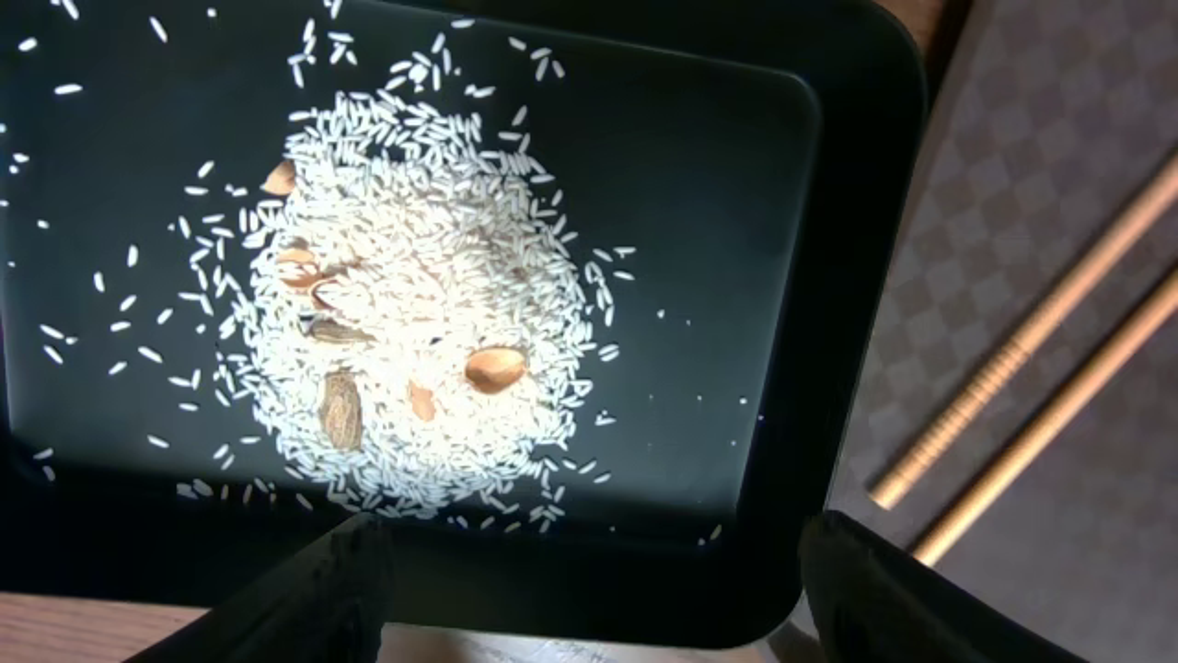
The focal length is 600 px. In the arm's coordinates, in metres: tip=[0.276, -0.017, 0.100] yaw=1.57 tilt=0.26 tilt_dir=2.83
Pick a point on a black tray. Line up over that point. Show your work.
Black tray: pixel (770, 120)
Where the gripper would land: (565, 369)
Gap right in the picture ≈ 0.064 m
Gap up in the picture ≈ 0.079 m
Picture right, in the arm's axes = (cos(yaw), sin(yaw)) = (cos(1.57), sin(1.57)) = (0.001, 1.000)
Picture up, in the arm's axes = (-sin(yaw), cos(yaw)) = (-1.000, 0.001)
Move = gap right × picture right + gap up × picture up = 0.064 × (0.001, 1.000) + 0.079 × (-1.000, 0.001) = (-0.079, 0.064) m
New position = tip + move = (0.276, -0.017) + (-0.079, 0.064) = (0.197, 0.047) m
Length of the move = √((-0.079)² + 0.064²) = 0.102 m
Lined up to begin with (within 0.02 m)? 0.102 ≥ 0.02, so no
